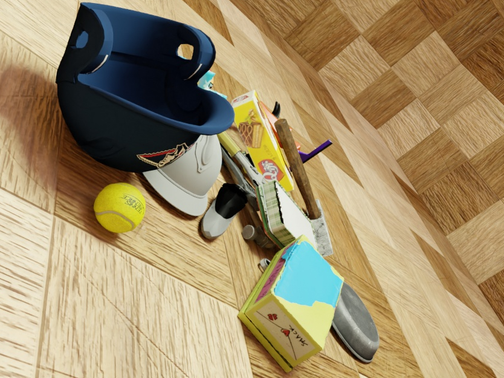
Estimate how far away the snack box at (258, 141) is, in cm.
126.7
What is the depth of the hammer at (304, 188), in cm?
127.3
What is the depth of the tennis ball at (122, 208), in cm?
72.7
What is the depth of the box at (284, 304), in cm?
91.9
